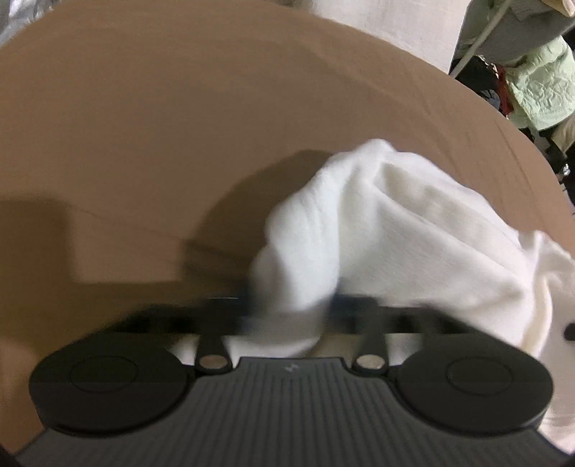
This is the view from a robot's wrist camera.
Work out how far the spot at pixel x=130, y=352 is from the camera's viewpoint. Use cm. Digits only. 6.0
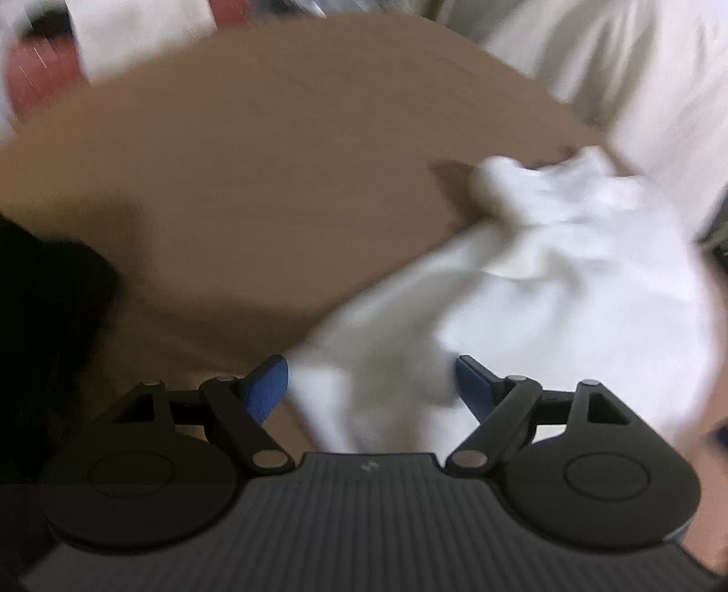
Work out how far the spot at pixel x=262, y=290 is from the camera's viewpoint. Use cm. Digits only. 17.3
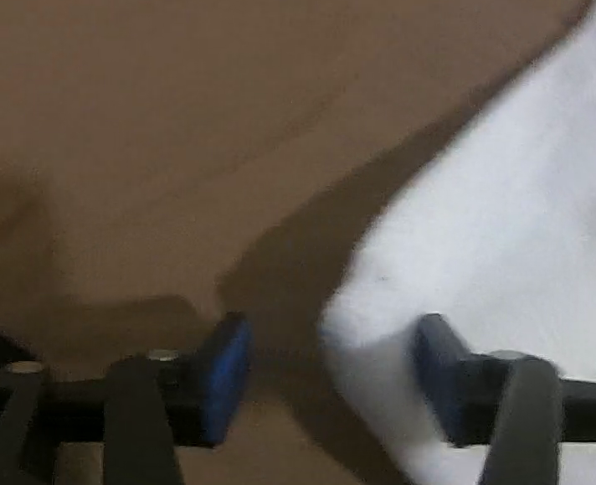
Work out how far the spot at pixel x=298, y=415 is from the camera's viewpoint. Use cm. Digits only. 17.9
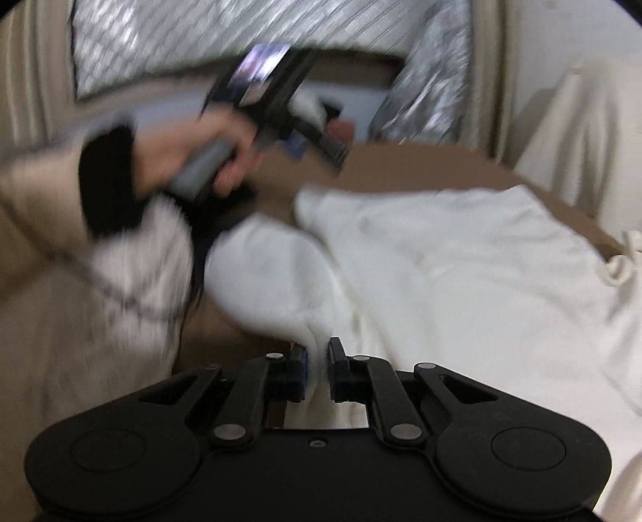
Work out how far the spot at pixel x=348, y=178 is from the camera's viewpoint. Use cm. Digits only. 58.8
